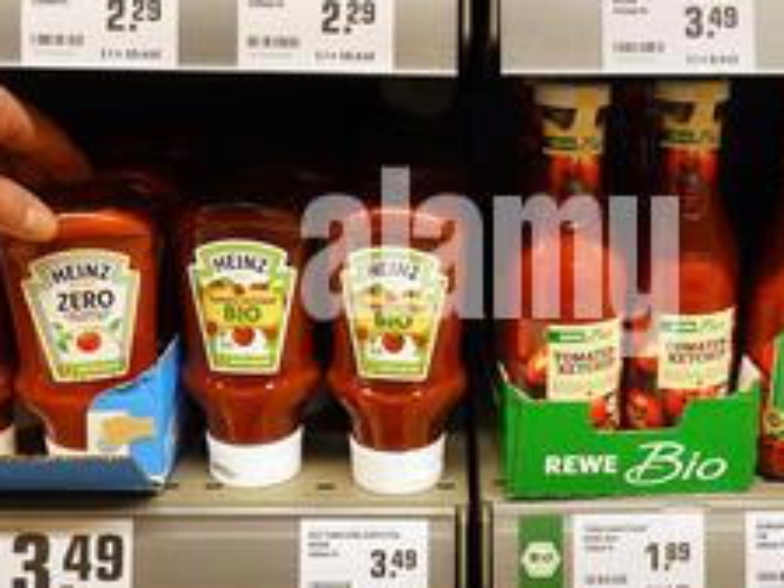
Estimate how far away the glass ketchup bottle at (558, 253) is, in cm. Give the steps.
Edge pixels: (558, 81), (558, 401)
Physical size ≈ 27.7 cm
Apparent size = 401 − 81 = 320 px
Focal length ≈ 1290 px
Distance = focal length × physical size / apparent size = 1290 × 27.7 / 320 = 111.7 cm
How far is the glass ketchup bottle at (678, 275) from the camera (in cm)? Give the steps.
Edge pixels: (695, 80), (673, 425)
Physical size ≈ 30.8 cm
Apparent size = √((695 − 673)² + (425 − 80)²) = 346 px
Distance = focal length × physical size / apparent size = 1290 × 30.8 / 346 = 114.8 cm
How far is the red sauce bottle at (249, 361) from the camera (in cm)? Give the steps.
Edge pixels: (242, 202), (258, 487)
Physical size ≈ 25.0 cm
Apparent size = √((258 − 242)² + (487 − 202)²) = 285 px
Distance = focal length × physical size / apparent size = 1290 × 25.0 / 285 = 113.2 cm
